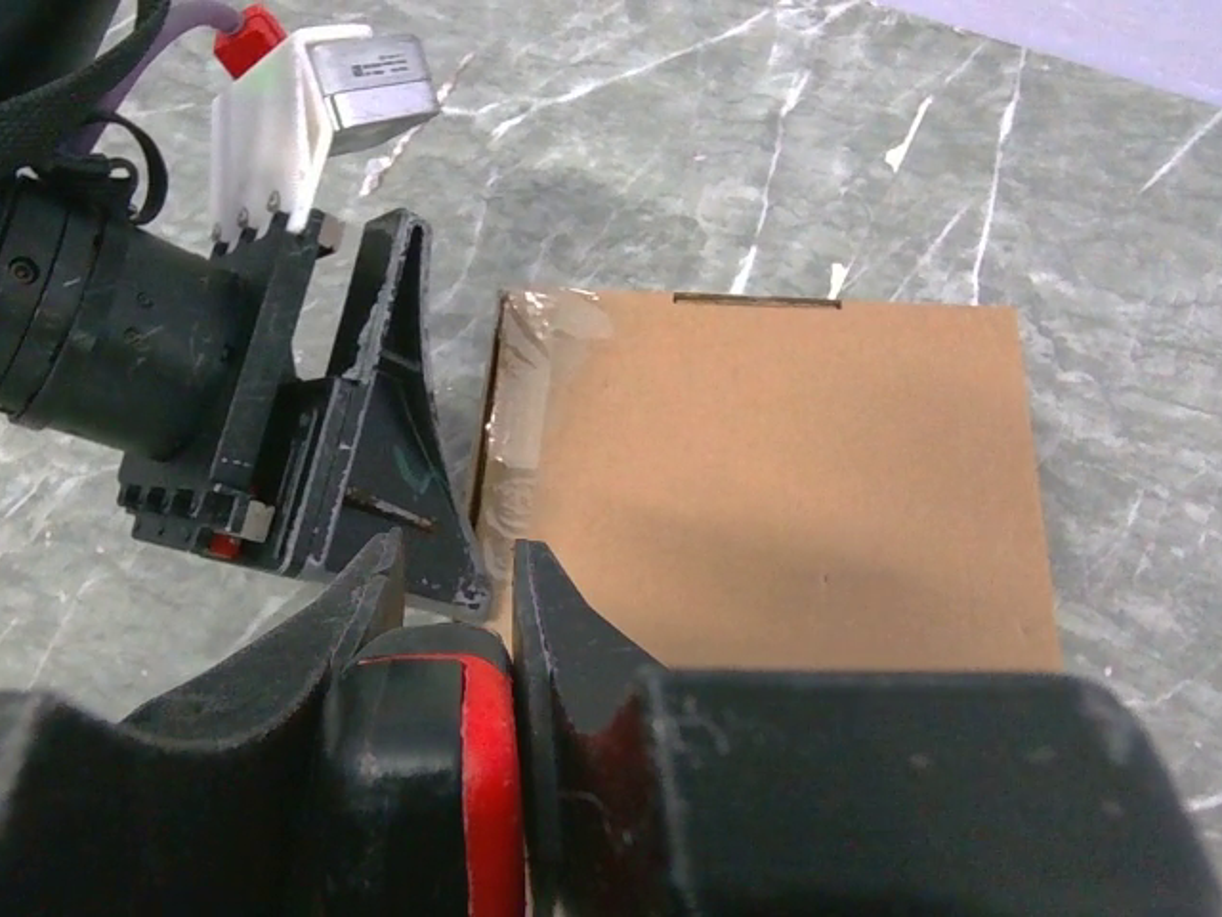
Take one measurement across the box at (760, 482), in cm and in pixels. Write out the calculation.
Real size ≈ 18.2 cm
Endpoints: (478, 470), (1037, 495)
Apparent size = sqrt((1037 - 478)^2 + (495 - 470)^2) = 560 px
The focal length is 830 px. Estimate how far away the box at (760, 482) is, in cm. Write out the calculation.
Distance from the camera = focal length * real size / apparent size = 830 * 18.2 / 560 = 27.0 cm
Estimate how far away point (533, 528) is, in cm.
27.8
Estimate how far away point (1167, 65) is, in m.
0.392
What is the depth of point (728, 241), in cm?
38.5
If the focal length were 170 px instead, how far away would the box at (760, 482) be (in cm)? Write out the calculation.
Distance from the camera = focal length * real size / apparent size = 170 * 18.2 / 560 = 5.5 cm
